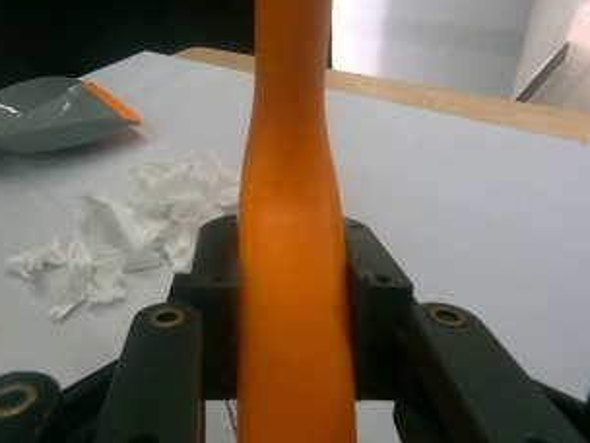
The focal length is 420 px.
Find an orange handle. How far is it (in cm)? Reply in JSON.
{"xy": [297, 407], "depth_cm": 7.2}
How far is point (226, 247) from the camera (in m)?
0.090
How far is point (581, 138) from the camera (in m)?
0.365
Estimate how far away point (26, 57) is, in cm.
76.6
